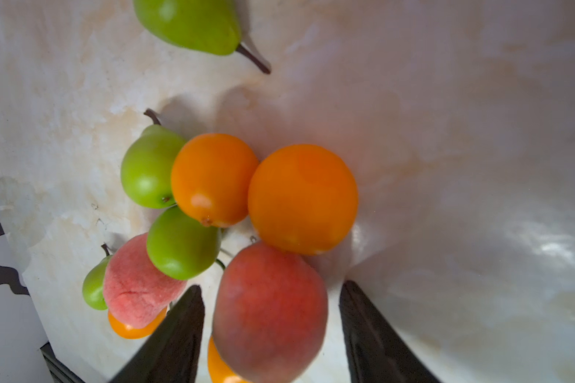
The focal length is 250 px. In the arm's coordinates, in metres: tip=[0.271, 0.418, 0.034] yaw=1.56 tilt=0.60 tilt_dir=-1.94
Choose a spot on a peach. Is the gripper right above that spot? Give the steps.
Peach: pixel (269, 312)
Spot straight below the gripper: (269, 296)
Gap right in the image: about 0.010 m
Gap up in the image: about 0.011 m (as if seen from straight overhead; perspective puts the point's pixel below the landing spot)
Image right, in the arm's axes = (cos(yaw), sin(yaw)) = (cos(1.56), sin(1.56)) = (0.011, 1.000)
Image up, in the arm's axes = (-sin(yaw), cos(yaw)) = (-1.000, 0.011)
Move = gap right * image right + gap up * image up = 0.010 * (0.011, 1.000) + 0.011 * (-1.000, 0.011) = (-0.011, 0.010) m
New position = tip + move = (0.271, 0.418) + (-0.011, 0.010) = (0.260, 0.428) m
Distance to move = sqrt((-0.011)^2 + 0.010^2) = 0.015 m
Lined up (within 0.02 m)? 0.015 < 0.02, so yes
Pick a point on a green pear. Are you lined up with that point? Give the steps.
Green pear: pixel (181, 244)
Spot straight below the gripper: (269, 296)
Gap right in the image: about -0.035 m
Gap up in the image: about 0.014 m
Image right, in the arm's axes = (cos(yaw), sin(yaw)) = (cos(1.56), sin(1.56)) = (0.011, 1.000)
Image up, in the arm's axes = (-sin(yaw), cos(yaw)) = (-1.000, 0.011)
Move = gap right * image right + gap up * image up = -0.035 * (0.011, 1.000) + 0.014 * (-1.000, 0.011) = (-0.014, -0.035) m
New position = tip + move = (0.271, 0.418) + (-0.014, -0.035) = (0.257, 0.383) m
Distance to move = sqrt((-0.014)^2 + (-0.035)^2) = 0.038 m
Lined up (within 0.02 m)? 0.038 >= 0.02, so no
